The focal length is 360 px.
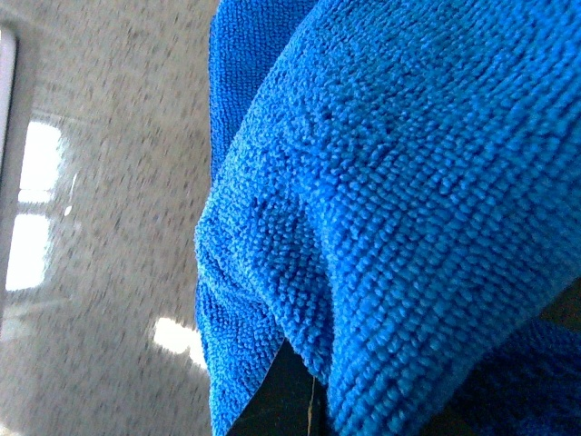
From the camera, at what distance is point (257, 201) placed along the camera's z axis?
0.252 feet

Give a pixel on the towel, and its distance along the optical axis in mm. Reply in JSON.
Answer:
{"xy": [390, 181], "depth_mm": 62}

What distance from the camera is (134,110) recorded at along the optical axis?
0.637 ft

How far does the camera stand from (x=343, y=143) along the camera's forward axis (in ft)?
0.215

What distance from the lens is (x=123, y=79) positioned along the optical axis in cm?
19.8

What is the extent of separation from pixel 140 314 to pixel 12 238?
0.453ft

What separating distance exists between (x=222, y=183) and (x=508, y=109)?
62 millimetres

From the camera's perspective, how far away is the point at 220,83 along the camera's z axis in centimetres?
13.9

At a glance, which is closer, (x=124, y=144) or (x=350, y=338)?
(x=350, y=338)

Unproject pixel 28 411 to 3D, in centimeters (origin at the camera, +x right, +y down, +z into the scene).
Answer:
(-18.0, 13.0, 24.6)

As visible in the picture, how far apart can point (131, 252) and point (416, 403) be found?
17.6cm

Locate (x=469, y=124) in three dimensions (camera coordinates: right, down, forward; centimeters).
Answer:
(3.1, -1.7, 6.2)

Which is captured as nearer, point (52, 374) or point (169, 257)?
point (169, 257)

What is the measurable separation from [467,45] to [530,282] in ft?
0.147

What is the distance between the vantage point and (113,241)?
0.664 feet

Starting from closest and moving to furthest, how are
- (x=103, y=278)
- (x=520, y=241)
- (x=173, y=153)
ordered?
(x=520, y=241) → (x=173, y=153) → (x=103, y=278)

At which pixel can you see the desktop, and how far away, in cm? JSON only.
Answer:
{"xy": [100, 181], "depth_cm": 20.8}

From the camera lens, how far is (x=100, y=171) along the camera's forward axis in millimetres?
208

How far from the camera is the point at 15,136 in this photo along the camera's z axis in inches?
9.89
